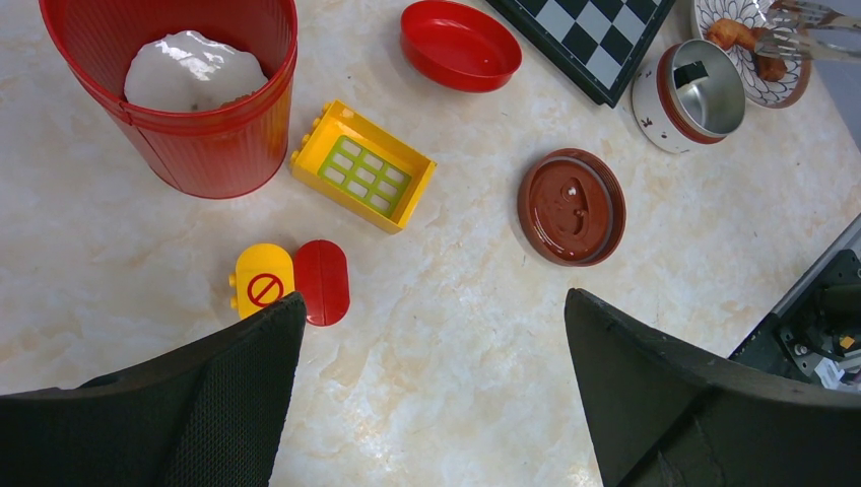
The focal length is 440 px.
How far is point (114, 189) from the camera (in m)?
0.31
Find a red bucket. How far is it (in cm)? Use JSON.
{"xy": [213, 151], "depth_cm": 23.6}
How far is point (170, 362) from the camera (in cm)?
8.6
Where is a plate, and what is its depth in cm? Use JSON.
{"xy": [773, 95], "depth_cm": 55.3}
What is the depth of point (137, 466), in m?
0.07
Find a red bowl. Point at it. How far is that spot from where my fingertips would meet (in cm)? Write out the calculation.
Where the fingertips would meet: pixel (437, 300), depth ≈ 14.9 cm
Red bowl: pixel (461, 50), depth ≈ 41.4 cm
Ahead = object depth − fingertip depth = 41.4 − 14.9 = 26.5 cm
Right of the fingertips ≈ 2.3 cm
Down from the fingertips ≈ -20.2 cm
Straight-line distance = √(ahead² + right² + down²) = √(26.5² + 2.3² + (-20.2)²) = 33.4 cm
